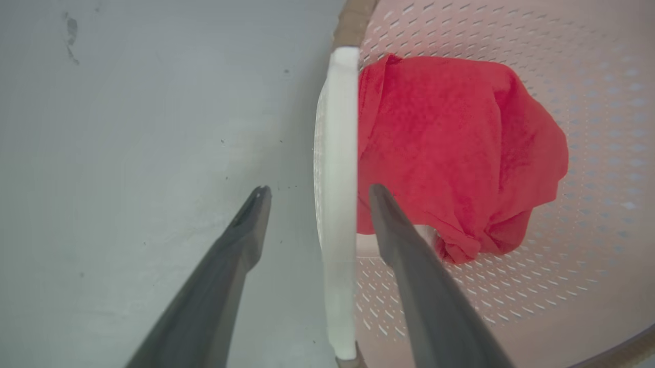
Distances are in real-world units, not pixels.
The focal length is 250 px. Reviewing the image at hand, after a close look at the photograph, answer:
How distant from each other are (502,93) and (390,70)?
0.325 ft

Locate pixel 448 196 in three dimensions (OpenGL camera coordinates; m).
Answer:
(0.105, -0.017, -0.215)

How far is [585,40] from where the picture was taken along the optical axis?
7.17 inches

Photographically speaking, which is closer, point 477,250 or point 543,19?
point 543,19

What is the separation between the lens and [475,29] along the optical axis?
7.53 inches

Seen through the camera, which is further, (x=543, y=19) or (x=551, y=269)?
(x=551, y=269)

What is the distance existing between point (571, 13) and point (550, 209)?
20.2 cm

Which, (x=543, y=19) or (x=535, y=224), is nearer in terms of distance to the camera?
(x=543, y=19)

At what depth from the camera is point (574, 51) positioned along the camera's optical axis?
0.20 meters

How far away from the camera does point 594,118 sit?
23.3 centimetres

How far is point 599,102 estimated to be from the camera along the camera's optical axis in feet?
0.73

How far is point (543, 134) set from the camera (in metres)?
0.22

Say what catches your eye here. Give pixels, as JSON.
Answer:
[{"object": "basket wall", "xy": [511, 30]}]

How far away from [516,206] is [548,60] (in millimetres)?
135

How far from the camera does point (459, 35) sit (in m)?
0.20

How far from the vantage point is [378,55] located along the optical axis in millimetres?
213

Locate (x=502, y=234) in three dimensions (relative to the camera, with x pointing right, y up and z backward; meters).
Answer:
(0.184, -0.061, -0.257)

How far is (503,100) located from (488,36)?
57mm
